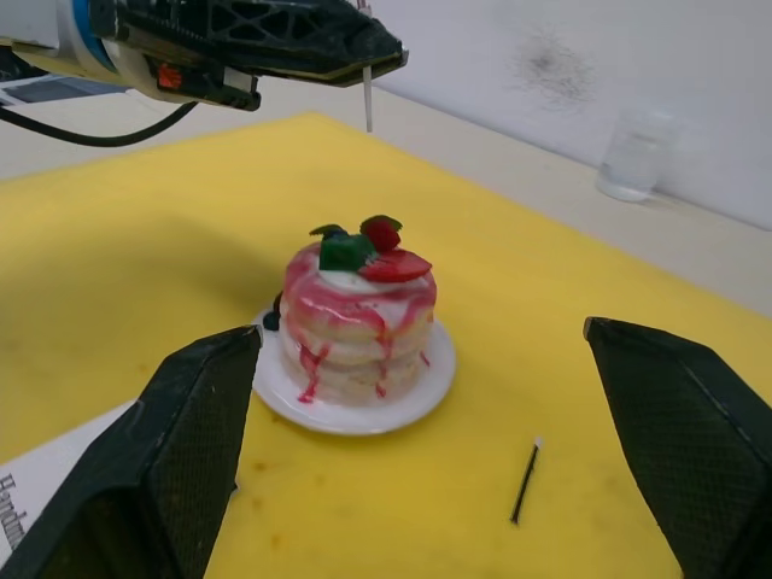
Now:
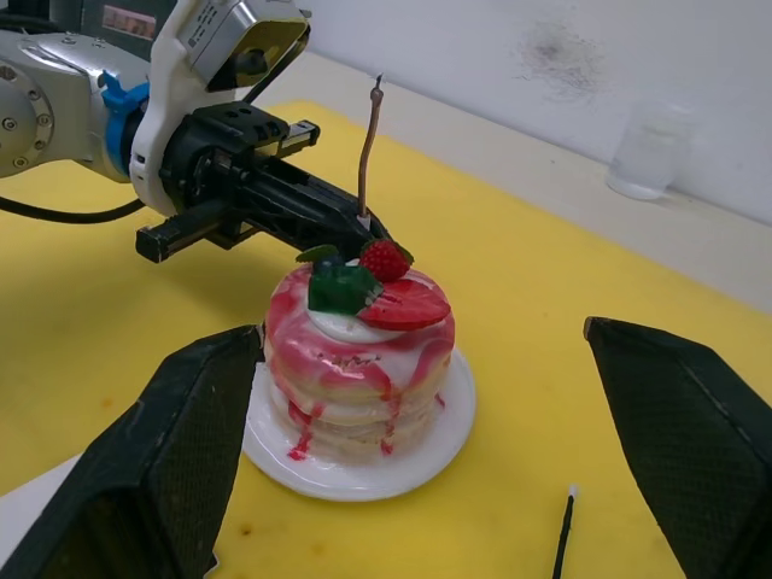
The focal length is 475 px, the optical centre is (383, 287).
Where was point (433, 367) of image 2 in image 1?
[419, 316]
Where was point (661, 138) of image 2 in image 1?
[645, 143]
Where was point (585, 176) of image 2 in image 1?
[575, 179]
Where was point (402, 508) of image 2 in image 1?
[395, 444]
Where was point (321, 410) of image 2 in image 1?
[328, 350]
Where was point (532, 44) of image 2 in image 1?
[527, 56]
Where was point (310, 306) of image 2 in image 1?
[320, 267]
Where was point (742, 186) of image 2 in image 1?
[723, 188]
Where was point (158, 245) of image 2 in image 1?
moved
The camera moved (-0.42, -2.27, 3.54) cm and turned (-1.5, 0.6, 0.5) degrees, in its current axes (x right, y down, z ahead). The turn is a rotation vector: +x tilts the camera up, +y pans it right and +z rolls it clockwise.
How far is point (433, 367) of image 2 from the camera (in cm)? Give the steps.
Match in image 1: (419, 316)
Lens distortion: small
With the camera's turn undone = (419, 316) rotated by (1.5, -0.6, -0.5) degrees = (414, 303)
Disparity in y = 303 - 367 = -64 px
Pixels from centre = 303 - 287 = 16 px
Depth = (focal length * move down - pixels from centre * move ahead) / disparity = (475 * (-2.27) - 16 * 3.54) / (-64) = (-1078.25 - 56.64) / (-64) = -1134.89 / (-64) = 17.7 cm
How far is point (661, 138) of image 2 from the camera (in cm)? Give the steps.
Match in image 1: (645, 143)
Lens distortion: small
With the camera's turn undone = (645, 143) rotated by (1.5, -0.6, -0.5) degrees = (639, 128)
Disparity in x = 639 - 661 = -22 px
Pixels from centre = 639 - 383 = 256 px
Depth = (focal length * move right - pixels from centre * move ahead) / disparity = (475 * (-0.42) - 256 * 3.54) / (-22) = (-199.5 - 906.24) / (-22) = -1105.74 / (-22) = 50.3 cm
